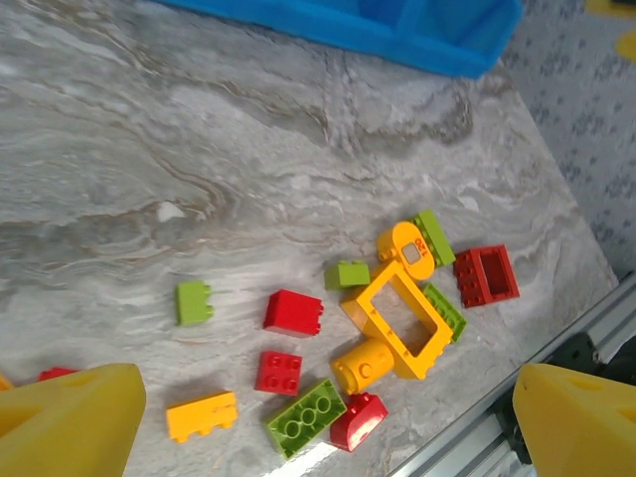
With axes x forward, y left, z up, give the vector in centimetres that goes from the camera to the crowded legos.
[32.5, 2.4, -6.2]

